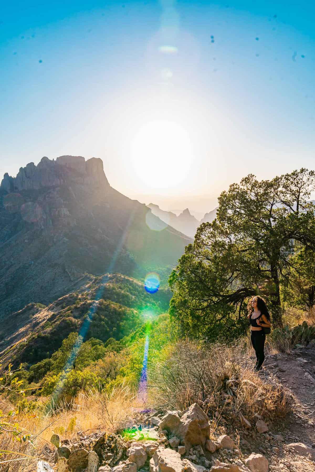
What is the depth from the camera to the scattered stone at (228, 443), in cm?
256.6
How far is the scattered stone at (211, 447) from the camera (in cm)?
245.3
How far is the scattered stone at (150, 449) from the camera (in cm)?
238.8
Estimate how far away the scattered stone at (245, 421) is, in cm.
296.1
